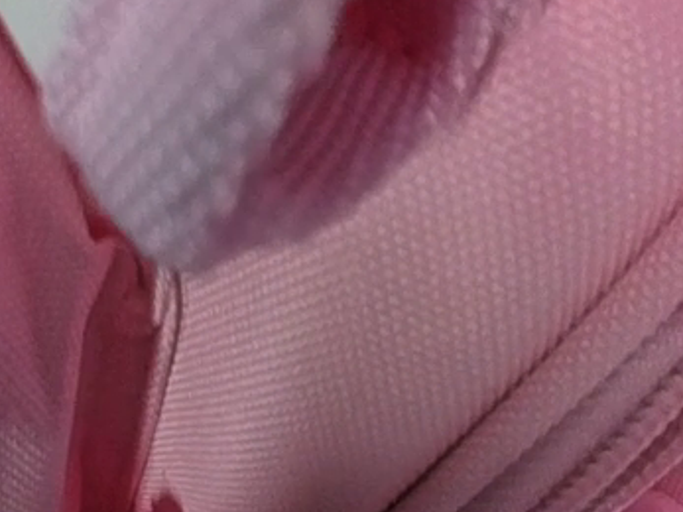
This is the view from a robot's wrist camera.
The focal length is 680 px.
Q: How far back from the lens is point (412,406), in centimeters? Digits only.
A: 7.1
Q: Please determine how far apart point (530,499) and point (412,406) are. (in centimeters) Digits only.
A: 1.7
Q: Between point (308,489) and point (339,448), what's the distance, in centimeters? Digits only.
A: 0.8
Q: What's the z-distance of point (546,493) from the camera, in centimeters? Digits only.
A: 6.8
